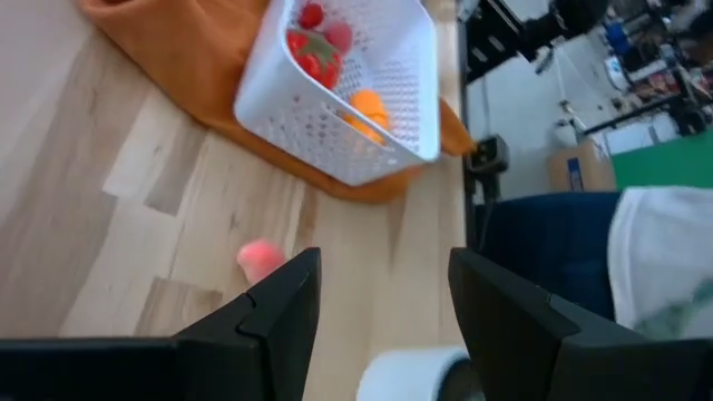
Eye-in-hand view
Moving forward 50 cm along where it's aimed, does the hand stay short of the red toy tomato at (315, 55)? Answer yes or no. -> No.
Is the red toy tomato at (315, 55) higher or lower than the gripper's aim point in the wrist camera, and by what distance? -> 6.9 cm up.
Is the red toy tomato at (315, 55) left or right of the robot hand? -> Left.
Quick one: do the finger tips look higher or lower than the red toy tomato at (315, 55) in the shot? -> Lower.
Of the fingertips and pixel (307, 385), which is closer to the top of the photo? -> The fingertips.
